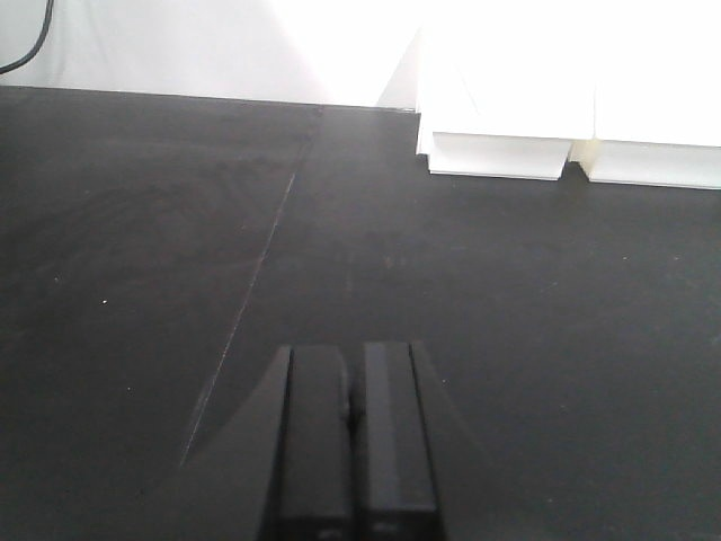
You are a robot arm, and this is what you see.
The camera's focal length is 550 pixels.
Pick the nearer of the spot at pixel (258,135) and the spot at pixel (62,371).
The spot at pixel (62,371).
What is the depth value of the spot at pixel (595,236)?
About 47.3 cm.
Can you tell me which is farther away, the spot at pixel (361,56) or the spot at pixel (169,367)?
The spot at pixel (361,56).
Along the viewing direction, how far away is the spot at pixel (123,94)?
About 75.9 cm.
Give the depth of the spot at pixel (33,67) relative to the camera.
About 76.1 cm.
